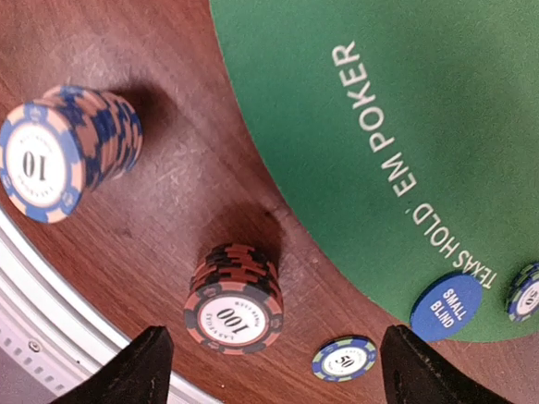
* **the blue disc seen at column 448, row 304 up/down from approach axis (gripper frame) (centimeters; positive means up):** -4
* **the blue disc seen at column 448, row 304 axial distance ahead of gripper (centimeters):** 5
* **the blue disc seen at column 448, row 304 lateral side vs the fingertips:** right
